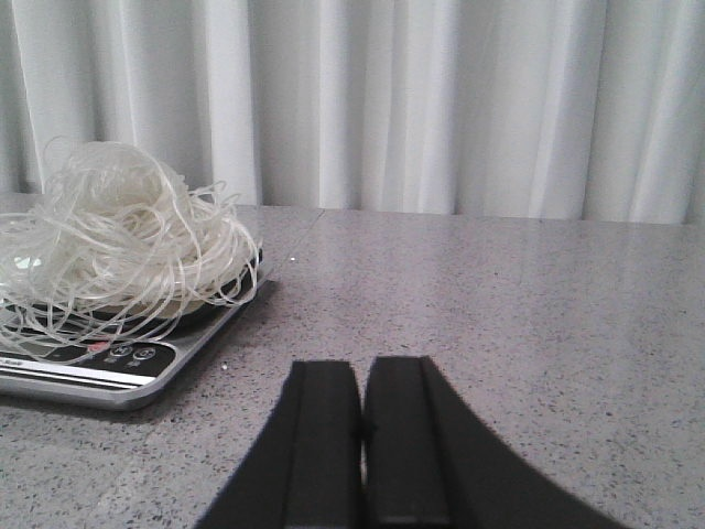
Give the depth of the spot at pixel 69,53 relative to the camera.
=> 720 mm.
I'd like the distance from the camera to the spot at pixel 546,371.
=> 349 mm.
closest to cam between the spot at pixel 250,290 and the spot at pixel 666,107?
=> The spot at pixel 250,290.
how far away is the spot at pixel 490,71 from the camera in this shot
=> 669 mm.
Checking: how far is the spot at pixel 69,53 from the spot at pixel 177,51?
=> 142 mm.
